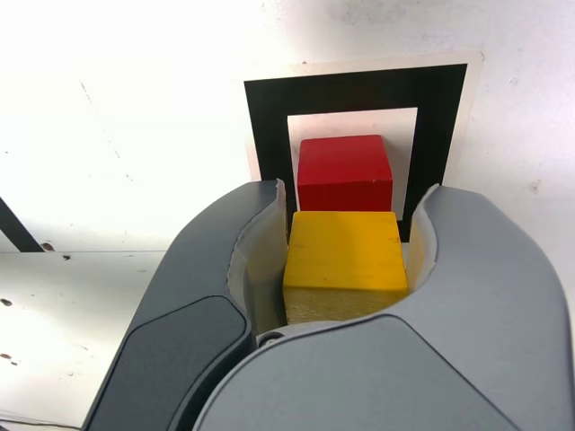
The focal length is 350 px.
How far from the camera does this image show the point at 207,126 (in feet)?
0.576

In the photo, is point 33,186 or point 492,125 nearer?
point 492,125

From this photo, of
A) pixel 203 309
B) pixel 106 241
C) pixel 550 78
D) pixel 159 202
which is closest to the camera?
pixel 203 309

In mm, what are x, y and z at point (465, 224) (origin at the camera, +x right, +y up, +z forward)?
(42, -2, 81)

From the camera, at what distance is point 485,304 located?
62 millimetres

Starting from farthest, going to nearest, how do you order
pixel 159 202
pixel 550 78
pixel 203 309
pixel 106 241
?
pixel 106 241 → pixel 159 202 → pixel 550 78 → pixel 203 309

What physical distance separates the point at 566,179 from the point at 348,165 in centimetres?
11.9

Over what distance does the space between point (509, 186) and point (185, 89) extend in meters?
0.172

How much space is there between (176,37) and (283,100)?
5.3 cm

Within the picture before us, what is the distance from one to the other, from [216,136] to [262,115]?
2.7 centimetres

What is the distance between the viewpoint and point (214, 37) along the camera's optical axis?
14.8 cm

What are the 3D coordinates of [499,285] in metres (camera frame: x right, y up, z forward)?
(0.040, -0.013, 0.065)

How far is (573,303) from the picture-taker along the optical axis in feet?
0.776

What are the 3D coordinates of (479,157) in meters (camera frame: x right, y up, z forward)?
(0.097, 0.029, 0.174)

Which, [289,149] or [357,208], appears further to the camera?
[289,149]

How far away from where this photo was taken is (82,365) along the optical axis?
1.212ft

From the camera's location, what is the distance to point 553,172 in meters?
0.176

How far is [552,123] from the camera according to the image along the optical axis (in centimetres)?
16.0

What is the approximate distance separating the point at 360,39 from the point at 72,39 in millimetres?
126

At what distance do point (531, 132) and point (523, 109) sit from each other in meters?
0.014

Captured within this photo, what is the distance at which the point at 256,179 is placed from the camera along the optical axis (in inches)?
7.63

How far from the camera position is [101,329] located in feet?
1.038
